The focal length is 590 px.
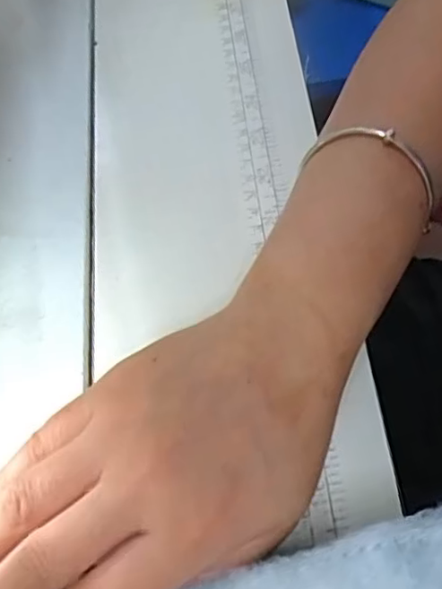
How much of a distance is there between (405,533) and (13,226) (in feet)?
0.72

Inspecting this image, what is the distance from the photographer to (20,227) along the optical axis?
0.973 ft

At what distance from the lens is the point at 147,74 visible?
386 mm

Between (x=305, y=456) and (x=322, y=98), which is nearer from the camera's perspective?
(x=305, y=456)

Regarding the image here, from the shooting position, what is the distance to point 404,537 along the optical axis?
0.679 feet

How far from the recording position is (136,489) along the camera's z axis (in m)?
0.20

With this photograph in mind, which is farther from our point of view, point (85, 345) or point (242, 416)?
point (85, 345)

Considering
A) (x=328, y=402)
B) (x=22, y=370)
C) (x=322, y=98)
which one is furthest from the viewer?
(x=322, y=98)

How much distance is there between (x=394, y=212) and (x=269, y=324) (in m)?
0.07

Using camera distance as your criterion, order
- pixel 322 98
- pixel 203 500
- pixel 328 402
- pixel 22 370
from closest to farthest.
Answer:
pixel 203 500, pixel 328 402, pixel 22 370, pixel 322 98

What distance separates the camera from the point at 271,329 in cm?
22.5

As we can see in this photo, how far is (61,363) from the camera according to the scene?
0.27 metres

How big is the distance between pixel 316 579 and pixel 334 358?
0.07 m

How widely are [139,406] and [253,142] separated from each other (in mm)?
164

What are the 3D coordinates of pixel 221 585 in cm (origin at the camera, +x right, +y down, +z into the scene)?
(0.1, 9.7, 21.4)

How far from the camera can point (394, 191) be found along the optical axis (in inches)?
9.71

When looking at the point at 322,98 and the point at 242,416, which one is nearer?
the point at 242,416

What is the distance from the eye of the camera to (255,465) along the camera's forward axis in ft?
0.69

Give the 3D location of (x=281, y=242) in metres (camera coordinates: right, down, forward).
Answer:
(0.026, -0.022, 0.247)

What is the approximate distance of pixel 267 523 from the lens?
212mm

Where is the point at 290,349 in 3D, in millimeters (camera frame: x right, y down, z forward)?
(26, 20, 222)

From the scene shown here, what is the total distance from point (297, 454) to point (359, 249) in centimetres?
8.3
